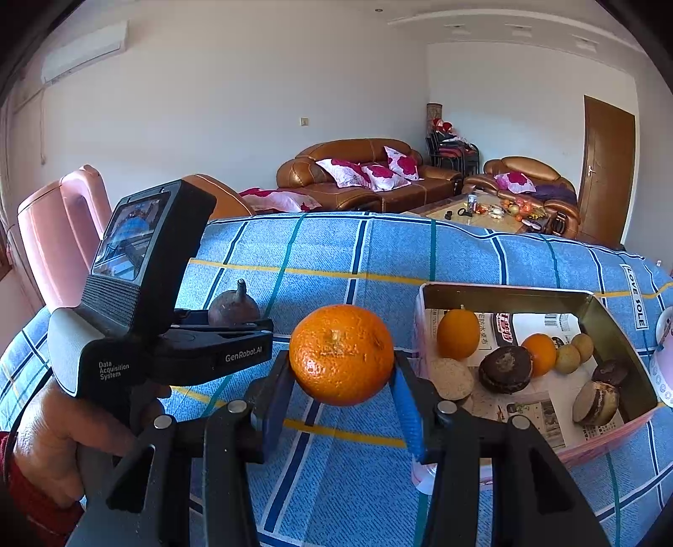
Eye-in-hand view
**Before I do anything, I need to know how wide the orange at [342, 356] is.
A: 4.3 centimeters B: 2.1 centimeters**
A

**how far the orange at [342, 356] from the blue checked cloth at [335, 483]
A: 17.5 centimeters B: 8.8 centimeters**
B

